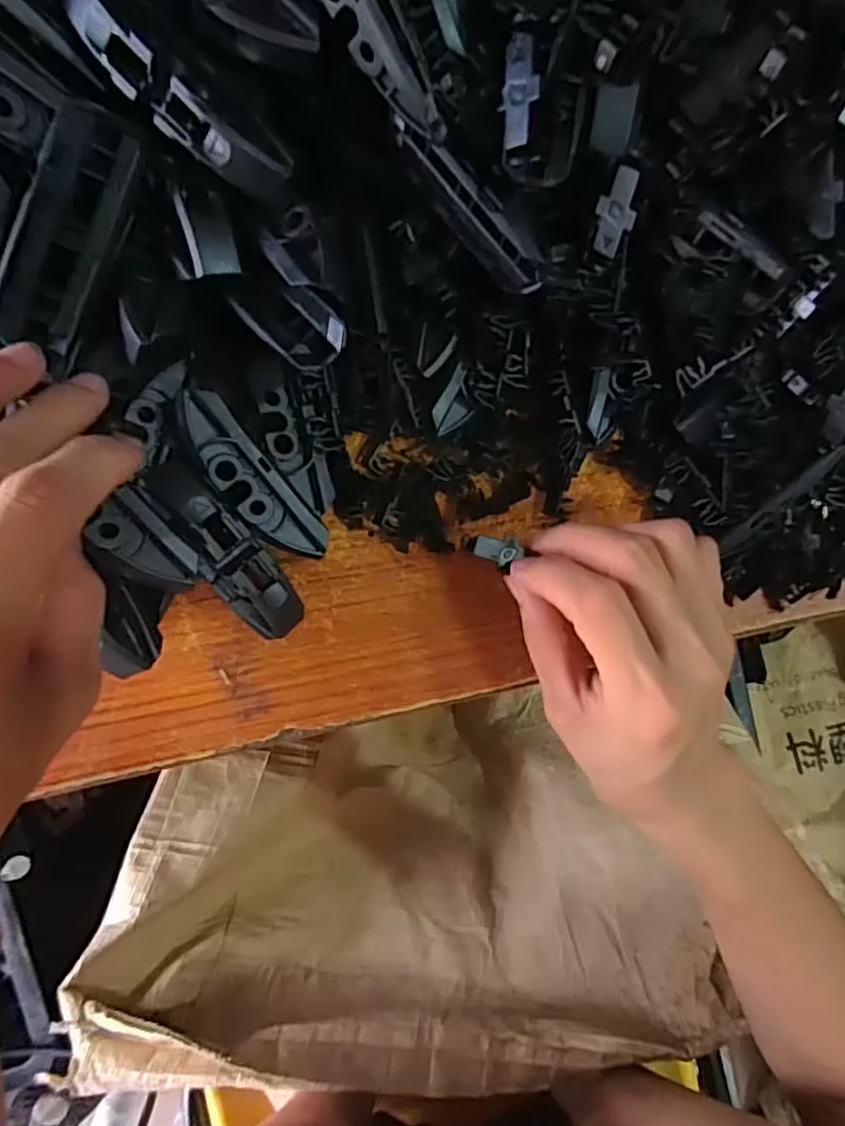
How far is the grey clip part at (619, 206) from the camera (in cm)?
20.4
